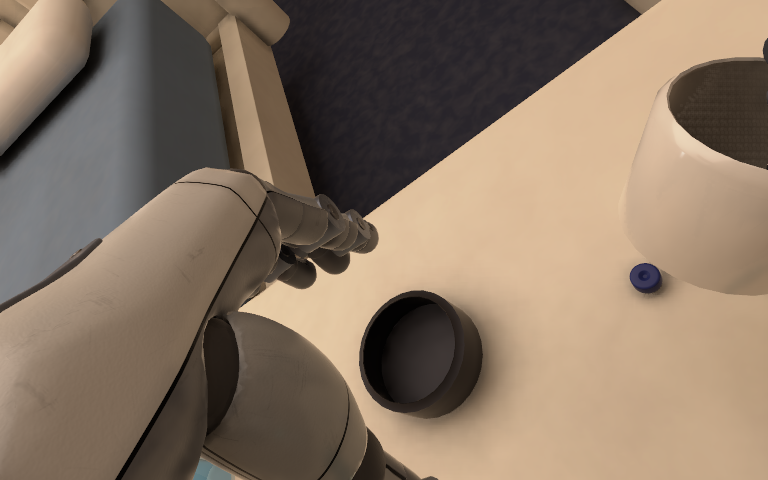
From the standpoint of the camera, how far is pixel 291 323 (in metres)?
0.465

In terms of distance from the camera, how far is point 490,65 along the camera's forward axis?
59.20 inches

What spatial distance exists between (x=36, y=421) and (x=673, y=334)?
30.7cm

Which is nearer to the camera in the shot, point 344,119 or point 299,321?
point 299,321

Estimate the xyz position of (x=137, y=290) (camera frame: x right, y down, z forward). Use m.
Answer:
(-0.041, 0.008, 0.086)

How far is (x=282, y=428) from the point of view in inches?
3.82

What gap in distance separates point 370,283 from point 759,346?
0.264m

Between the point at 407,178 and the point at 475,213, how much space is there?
112.6 cm

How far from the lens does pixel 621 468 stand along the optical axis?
0.279m

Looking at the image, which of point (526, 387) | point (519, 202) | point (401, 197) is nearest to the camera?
point (526, 387)

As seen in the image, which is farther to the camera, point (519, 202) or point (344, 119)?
point (344, 119)

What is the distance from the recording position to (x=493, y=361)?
0.343 metres

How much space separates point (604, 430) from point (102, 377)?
287mm

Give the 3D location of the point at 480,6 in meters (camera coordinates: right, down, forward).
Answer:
(0.305, -0.739, 1.629)

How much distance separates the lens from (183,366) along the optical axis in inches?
3.26

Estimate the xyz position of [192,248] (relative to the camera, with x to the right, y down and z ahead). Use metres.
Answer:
(-0.038, 0.002, 0.102)

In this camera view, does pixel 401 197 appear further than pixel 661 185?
Yes

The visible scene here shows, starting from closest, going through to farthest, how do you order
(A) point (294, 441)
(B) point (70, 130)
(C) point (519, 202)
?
1. (A) point (294, 441)
2. (C) point (519, 202)
3. (B) point (70, 130)

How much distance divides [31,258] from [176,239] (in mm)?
1275

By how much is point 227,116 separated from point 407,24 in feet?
2.310

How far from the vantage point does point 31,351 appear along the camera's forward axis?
0.230 ft

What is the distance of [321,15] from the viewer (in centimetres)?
216.9

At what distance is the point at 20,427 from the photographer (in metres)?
0.063
